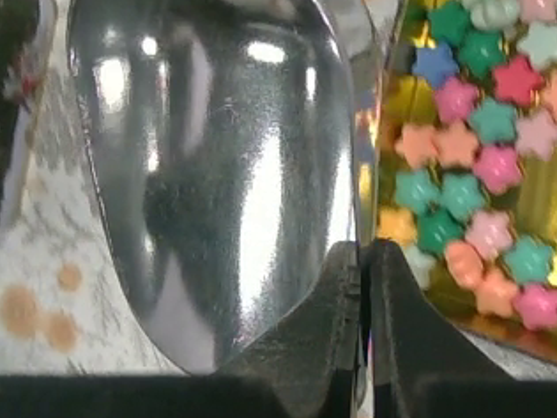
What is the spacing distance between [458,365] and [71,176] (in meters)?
0.438

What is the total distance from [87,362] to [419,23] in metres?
0.318

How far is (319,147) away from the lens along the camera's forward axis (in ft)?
0.462

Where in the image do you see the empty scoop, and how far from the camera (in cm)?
(207, 162), 15.1 cm

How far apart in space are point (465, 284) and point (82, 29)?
0.804 feet

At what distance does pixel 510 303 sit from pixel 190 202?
8.84 inches

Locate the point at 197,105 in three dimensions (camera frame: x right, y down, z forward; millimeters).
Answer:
(-16, -22, 146)

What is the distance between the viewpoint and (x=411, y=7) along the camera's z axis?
0.321 meters

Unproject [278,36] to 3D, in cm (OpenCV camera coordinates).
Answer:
(0.0, -3.4, 13.6)

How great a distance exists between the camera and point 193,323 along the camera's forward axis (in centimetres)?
16.2

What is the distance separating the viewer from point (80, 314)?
49.4 centimetres

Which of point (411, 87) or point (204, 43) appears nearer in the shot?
point (204, 43)

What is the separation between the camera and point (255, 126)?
0.475ft

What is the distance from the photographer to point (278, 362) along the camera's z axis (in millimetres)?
86

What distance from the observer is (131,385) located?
0.118ft

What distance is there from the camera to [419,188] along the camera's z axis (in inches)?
13.76

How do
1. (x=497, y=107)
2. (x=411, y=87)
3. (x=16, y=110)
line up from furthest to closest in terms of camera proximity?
(x=16, y=110), (x=411, y=87), (x=497, y=107)

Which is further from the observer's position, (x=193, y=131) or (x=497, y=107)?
(x=497, y=107)
